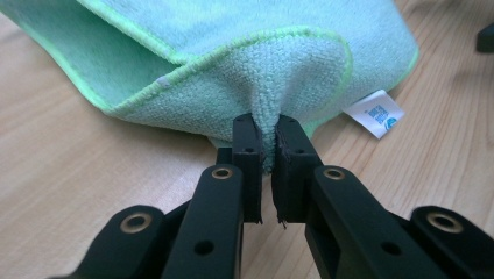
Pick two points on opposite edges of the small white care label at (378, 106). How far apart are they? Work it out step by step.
Real span ≈ 2.2 cm
Edges: (361, 123), (389, 96)
Span in pixels = sqrt((389 - 361)^2 + (123 - 96)^2) = 39 px
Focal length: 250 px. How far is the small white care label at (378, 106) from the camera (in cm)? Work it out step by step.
Depth = focal length * real span / span in pixels = 250 * 2.2 / 39 = 14.1 cm
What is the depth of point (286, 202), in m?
0.083
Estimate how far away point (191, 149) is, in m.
0.137
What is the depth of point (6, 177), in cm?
12.1
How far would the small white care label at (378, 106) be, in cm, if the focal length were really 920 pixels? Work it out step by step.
Depth = focal length * real span / span in pixels = 920 * 2.2 / 39 = 51.9 cm
